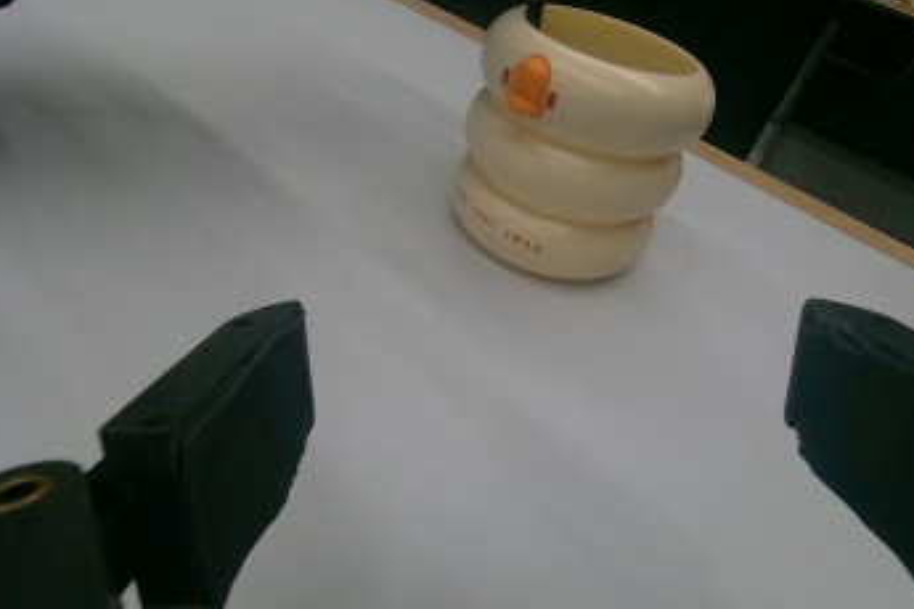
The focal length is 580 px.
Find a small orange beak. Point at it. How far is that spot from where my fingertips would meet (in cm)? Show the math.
Where the fingertips would meet: pixel (542, 324), depth ≈ 11.2 cm
Small orange beak: pixel (528, 86), depth ≈ 21.6 cm
Forward = object depth - fingertip depth = 21.6 - 11.2 = 10.4 cm
Right of the fingertips ≈ 0.3 cm
Down from the fingertips ≈ -8.4 cm
Total distance = sqrt(forward^2 + right^2 + down^2) = sqrt(10.4^2 + 0.3^2 + (-8.4)^2) = 13.4 cm
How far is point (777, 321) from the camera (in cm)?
29.6
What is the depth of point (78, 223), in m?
0.224
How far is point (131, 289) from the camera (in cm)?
20.5
